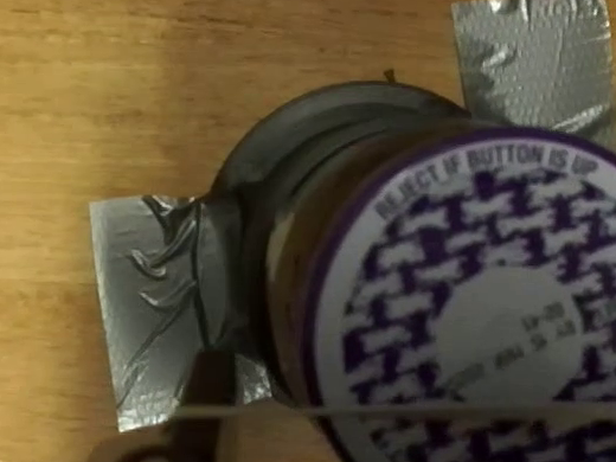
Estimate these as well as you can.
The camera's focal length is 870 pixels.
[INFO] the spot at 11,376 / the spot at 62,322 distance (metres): 0.022
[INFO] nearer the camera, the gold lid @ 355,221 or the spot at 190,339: No gold lid visible.
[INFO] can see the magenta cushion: No.
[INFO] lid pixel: 508,326
